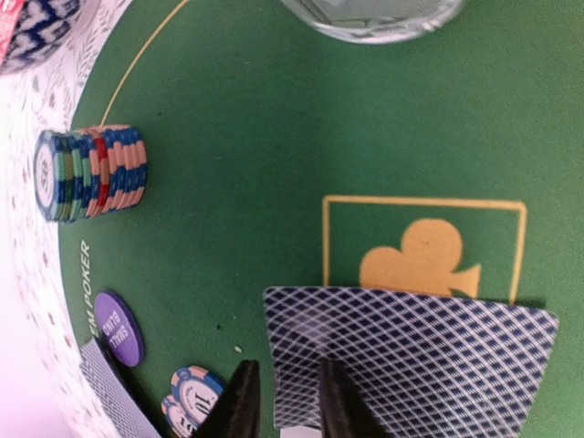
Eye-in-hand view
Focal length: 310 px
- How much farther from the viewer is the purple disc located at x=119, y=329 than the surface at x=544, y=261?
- About 8.9 cm
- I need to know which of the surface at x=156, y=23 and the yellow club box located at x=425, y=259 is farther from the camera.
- The surface at x=156, y=23
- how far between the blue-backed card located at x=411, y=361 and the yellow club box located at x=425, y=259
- About 3.2 cm
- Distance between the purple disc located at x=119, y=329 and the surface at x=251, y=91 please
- About 14.5 cm
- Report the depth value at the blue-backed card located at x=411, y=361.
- About 8.0 cm
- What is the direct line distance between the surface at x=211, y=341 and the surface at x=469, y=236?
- About 10.3 cm
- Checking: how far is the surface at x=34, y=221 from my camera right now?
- About 22.2 cm
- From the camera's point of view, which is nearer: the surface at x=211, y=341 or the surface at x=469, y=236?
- The surface at x=469, y=236
